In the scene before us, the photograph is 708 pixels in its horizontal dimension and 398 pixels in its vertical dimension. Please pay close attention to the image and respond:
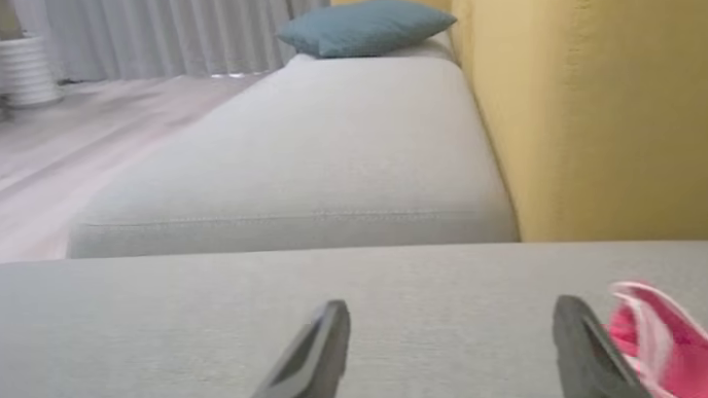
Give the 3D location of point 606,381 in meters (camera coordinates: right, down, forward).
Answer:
(0.041, 0.029, 0.074)

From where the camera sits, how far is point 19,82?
3.241m

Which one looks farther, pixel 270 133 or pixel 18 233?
pixel 18 233

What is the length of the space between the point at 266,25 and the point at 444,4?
150.6 centimetres

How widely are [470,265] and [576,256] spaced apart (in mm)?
89

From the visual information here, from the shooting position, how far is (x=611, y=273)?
34.9cm

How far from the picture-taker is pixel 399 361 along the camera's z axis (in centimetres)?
27.4

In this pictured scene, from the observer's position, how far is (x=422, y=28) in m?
1.694

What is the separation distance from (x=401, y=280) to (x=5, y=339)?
0.849 feet

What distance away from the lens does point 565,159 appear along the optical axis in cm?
50.2

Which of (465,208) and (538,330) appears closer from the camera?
(538,330)

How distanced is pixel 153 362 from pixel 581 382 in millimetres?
280

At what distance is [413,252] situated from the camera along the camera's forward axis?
0.414m

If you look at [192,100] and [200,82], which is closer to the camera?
[192,100]

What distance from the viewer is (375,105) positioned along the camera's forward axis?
3.108ft

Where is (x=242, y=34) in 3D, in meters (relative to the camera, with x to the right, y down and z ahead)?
(-0.733, -1.098, 3.810)

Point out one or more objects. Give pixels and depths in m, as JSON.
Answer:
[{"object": "yellow backrest", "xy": [659, 49], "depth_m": 0.430}]

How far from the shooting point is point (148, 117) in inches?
109.63
